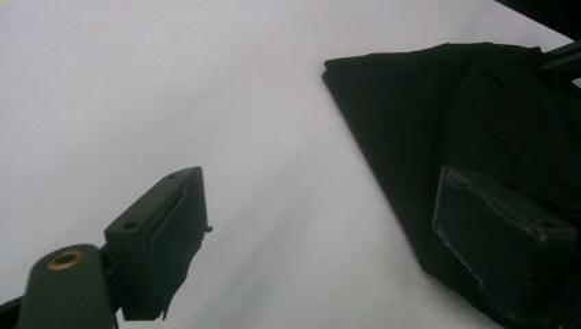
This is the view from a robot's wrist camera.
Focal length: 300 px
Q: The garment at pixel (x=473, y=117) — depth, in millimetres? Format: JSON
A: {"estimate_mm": 249}
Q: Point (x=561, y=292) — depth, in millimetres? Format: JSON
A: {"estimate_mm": 63}
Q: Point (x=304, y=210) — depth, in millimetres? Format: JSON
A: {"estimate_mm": 185}
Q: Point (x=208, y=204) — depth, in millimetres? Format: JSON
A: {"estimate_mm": 177}
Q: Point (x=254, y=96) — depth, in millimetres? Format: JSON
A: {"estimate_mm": 227}
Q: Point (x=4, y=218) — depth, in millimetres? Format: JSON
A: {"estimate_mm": 154}
